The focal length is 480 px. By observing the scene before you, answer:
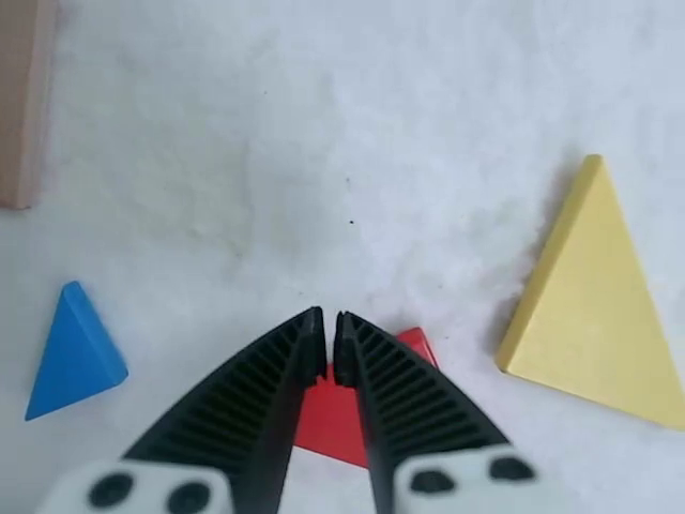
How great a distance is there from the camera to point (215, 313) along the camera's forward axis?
0.154m

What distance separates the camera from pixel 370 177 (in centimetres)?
14.3

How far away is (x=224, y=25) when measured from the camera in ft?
0.439

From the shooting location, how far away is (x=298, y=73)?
0.137 metres

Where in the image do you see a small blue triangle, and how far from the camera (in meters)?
[75, 353], 0.151 meters

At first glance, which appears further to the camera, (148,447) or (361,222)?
(361,222)

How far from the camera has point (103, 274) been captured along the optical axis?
0.496ft

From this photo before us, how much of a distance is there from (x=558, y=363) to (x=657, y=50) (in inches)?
3.67

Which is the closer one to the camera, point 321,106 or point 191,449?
point 191,449

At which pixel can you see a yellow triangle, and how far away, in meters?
(599, 300), 0.142 meters

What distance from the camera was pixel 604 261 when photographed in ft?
0.459

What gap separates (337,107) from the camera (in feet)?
0.455

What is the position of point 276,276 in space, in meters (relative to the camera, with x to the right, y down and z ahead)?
(-0.019, 0.008, 0.151)

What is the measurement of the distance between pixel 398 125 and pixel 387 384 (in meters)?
0.075

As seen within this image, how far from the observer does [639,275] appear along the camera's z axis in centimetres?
14.1

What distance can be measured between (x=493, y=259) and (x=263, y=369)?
0.080m

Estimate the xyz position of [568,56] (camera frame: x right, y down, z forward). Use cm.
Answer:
(6.4, -5.4, 13.5)

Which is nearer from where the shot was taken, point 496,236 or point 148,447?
point 148,447

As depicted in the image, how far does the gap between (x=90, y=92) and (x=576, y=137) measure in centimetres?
13.9
